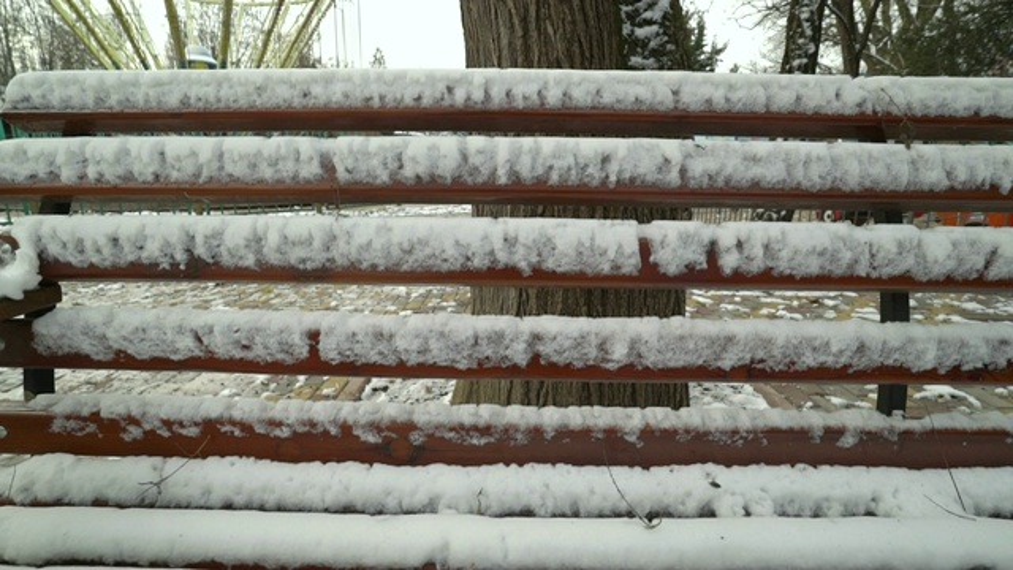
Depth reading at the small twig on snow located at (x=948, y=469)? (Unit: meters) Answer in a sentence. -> That's 0.753 meters.
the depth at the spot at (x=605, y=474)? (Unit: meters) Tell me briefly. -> Looks like 0.745 meters.
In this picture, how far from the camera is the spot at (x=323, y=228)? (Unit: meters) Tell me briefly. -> Around 0.752 meters.
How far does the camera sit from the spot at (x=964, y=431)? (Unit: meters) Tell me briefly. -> Roughly 0.764 meters from the viewpoint.
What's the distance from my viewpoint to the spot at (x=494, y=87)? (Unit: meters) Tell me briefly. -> 0.774 meters or so.
